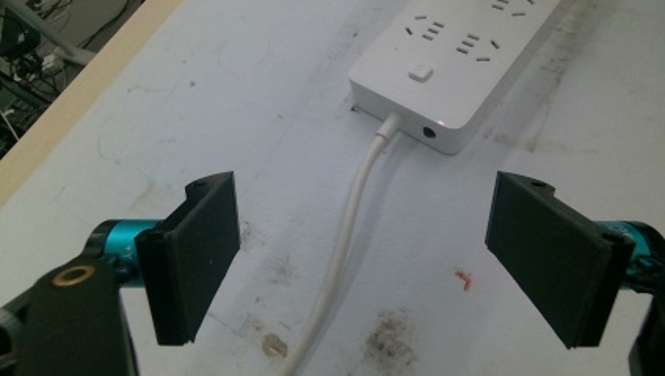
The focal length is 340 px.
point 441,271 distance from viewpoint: 19 centimeters
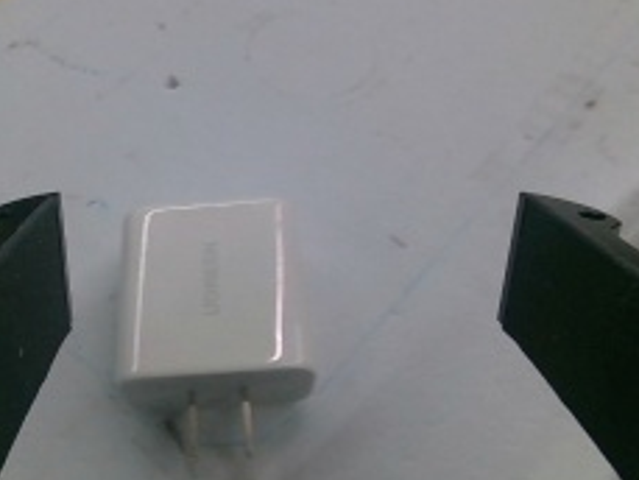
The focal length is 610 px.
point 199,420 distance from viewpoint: 16 centimeters
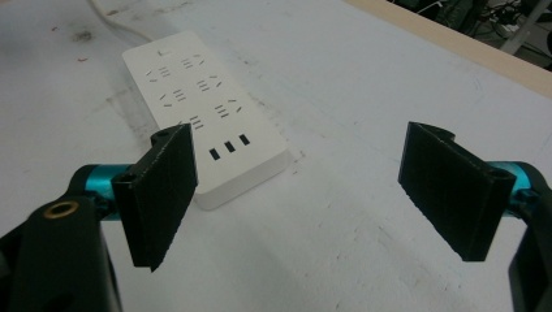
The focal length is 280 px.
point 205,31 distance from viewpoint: 39 centimeters
